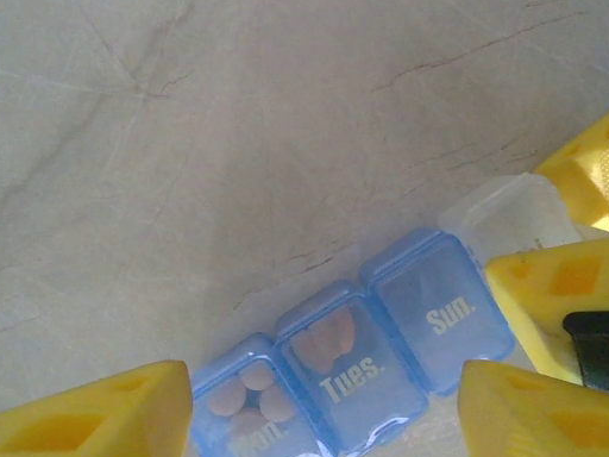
Give the depth of the pill-box strip @ 441,320 relative to the camera. Reply in plain English. Answer: The pill-box strip @ 441,320 lies at roughly 12 cm from the camera.
please estimate depth for point 143,249
Reply in plain English. Answer: By my estimate, point 143,249 is 13 cm from the camera.
What's the distance from my viewpoint to point 450,254? Reply in plain English. Answer: Point 450,254 is at a depth of 12 cm.
Point 156,131 — depth? Reply in plain English. Answer: From where the picture was taken, point 156,131 is about 13 cm away.
What's the distance to point 117,331 from the camera position? Reply in plain English. Answer: From the viewpoint of this photo, point 117,331 is 14 cm away.
What's the depth of point 346,332 in this frame? Reply in plain English. Answer: Seen from the camera, point 346,332 lies at a depth of 12 cm.
Work out how far the pill-box strip @ 441,320 is from point 450,254. Reply in plain English. Answer: The distance from the pill-box strip @ 441,320 to point 450,254 is 2 cm.
Estimate how far from the lens point 244,429 is. Reply in plain English. Answer: The camera is separated from point 244,429 by 12 cm.
